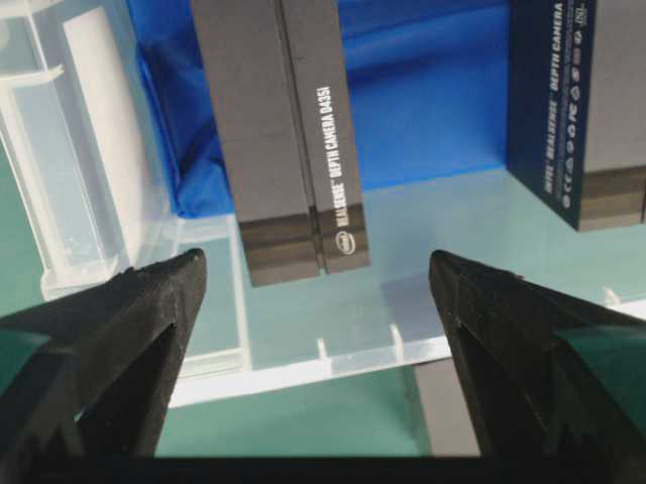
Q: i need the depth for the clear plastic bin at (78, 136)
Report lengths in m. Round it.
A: Approx. 0.22 meters.
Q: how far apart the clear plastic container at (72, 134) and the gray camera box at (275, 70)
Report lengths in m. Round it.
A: Approx. 0.08 meters.
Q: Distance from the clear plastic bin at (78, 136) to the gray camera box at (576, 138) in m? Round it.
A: Approx. 0.21 meters.
